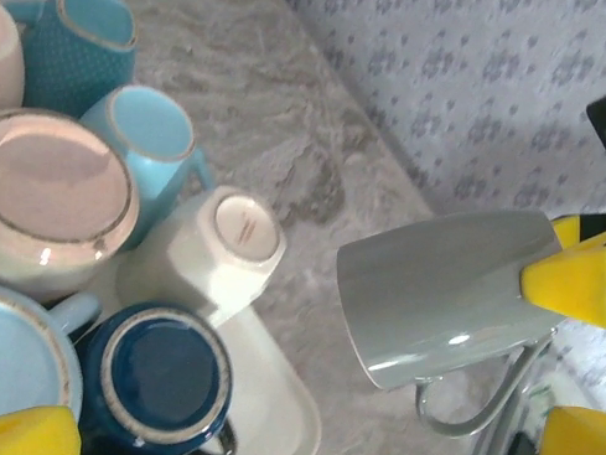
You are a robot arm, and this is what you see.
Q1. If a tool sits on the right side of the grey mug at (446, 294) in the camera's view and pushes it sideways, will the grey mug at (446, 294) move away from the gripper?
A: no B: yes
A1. A

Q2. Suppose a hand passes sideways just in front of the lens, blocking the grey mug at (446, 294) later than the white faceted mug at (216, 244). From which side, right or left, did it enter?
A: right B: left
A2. B

